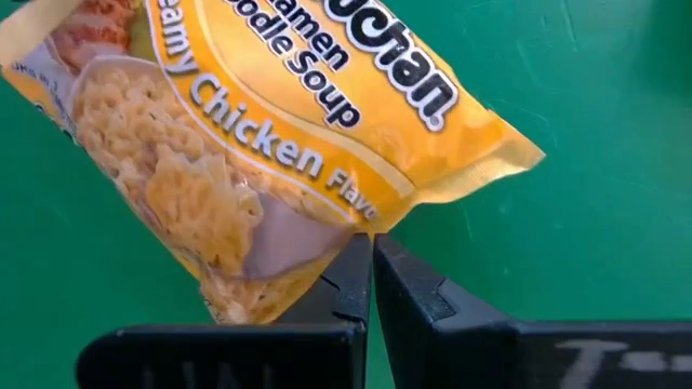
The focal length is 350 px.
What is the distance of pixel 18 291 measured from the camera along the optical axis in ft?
0.451

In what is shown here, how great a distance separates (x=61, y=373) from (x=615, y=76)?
248 millimetres

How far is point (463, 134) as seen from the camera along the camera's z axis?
105 millimetres

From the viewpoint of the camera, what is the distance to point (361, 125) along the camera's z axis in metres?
0.102

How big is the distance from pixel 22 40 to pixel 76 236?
0.233ft

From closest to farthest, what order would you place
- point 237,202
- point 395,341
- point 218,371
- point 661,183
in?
point 218,371
point 395,341
point 237,202
point 661,183

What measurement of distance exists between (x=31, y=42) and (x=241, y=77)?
0.233 ft

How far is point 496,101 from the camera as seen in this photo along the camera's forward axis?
0.139m

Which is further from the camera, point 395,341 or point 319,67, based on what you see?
point 319,67

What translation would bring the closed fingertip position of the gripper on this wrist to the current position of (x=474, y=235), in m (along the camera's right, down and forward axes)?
(0.040, -0.002, 0.028)

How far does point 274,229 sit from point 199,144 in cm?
3.3

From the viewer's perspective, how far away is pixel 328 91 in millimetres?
102

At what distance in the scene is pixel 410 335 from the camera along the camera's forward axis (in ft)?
0.224

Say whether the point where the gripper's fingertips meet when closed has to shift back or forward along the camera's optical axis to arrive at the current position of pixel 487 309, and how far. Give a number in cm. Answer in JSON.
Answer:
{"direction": "back", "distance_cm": 4.7}

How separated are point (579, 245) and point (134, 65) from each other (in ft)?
0.555

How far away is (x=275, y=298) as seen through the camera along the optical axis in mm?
106

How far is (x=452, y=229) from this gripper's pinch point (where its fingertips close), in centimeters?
4.2

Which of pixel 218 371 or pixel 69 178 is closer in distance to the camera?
pixel 218 371

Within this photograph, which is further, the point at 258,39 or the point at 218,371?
the point at 258,39

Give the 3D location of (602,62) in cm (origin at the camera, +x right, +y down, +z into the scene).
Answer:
(10.3, -5.2, 13.8)

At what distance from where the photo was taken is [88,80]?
108 mm

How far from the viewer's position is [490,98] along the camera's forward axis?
13.9 centimetres

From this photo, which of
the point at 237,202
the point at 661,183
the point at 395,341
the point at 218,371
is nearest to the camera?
the point at 218,371

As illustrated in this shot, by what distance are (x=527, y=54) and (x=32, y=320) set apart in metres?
0.222

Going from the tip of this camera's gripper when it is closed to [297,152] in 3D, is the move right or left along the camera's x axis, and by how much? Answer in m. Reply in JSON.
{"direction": "left", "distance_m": 0.024}

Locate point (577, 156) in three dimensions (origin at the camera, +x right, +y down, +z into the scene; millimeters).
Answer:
(92, -14, 138)

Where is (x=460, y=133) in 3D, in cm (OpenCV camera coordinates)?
(3.4, -1.8, 10.4)
